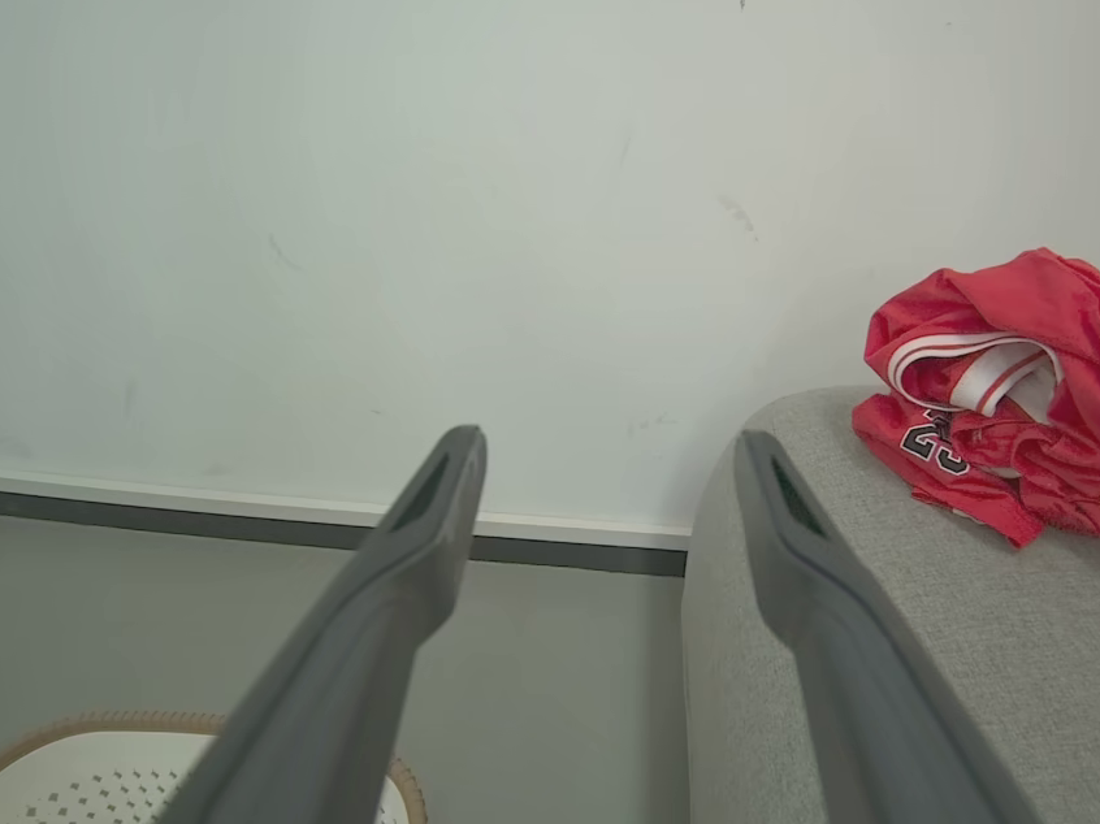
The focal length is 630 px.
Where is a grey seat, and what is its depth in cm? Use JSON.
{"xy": [1088, 669], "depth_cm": 24.7}
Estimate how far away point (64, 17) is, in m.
0.505
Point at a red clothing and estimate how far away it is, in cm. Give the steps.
Pixel: (1069, 402)
Edges: (1069, 259), (1078, 533)
Size in the image = √((1078 − 1069)² + (533 − 259)²) = 274 px
Real size ≈ 13.4 cm
Depth = focal length × real size ÷ size in the image = 630 × 13.4 ÷ 274 = 30.8 cm
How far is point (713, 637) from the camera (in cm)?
40.7
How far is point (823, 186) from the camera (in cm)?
54.2
